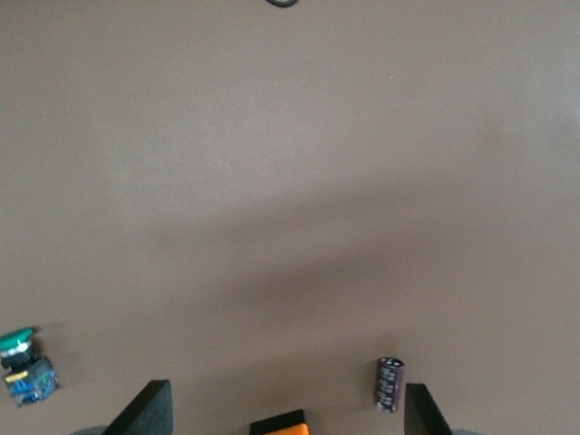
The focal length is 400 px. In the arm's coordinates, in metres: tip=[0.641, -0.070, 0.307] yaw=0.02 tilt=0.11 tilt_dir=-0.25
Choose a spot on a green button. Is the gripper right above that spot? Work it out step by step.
Green button: at (8, 341)
Where the gripper would land: (278, 262)
Gap right in the picture ≈ -0.286 m
Gap up in the picture ≈ -0.070 m
Picture right, in the arm's axes = (cos(yaw), sin(yaw)) = (cos(0.02), sin(0.02)) = (1.000, 0.020)
Picture up, in the arm's axes = (-sin(yaw), cos(yaw)) = (-0.020, 1.000)
Move = gap right × picture right + gap up × picture up = -0.286 × (1.000, 0.020) + (-0.070) × (-0.020, 1.000) = (-0.285, -0.076) m
Target = tip + move = (0.641, -0.070) + (-0.285, -0.076) = (0.356, -0.146) m
Distance to move = √((-0.285)² + (-0.076)²) = 0.295 m
Lined up (within 0.02 m)? 0.295 ≥ 0.02, so no
